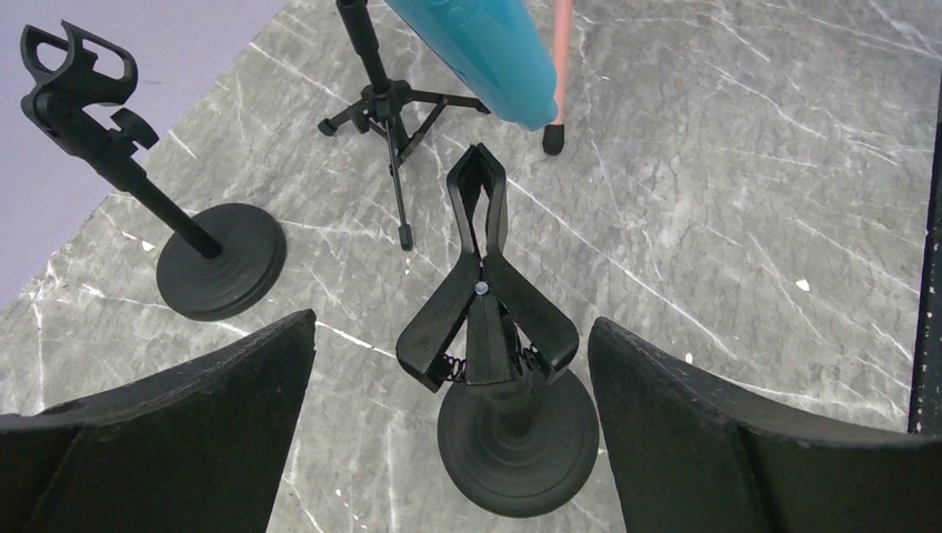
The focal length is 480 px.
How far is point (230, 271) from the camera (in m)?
0.41
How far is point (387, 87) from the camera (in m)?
0.38
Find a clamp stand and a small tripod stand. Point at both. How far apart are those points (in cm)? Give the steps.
Clamp stand: at (518, 421), depth ~ 30.6 cm
Small tripod stand: at (374, 111), depth ~ 39.2 cm
Gap in the image plane ~ 25.1 cm
Depth gap = 39.2 - 30.6 = 8.6 cm
Straight-line distance = sqrt(gap in the image plane**2 + depth gap**2) = sqrt(25.1**2 + 8.6**2) = 26.5 cm
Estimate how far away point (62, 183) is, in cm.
45.8
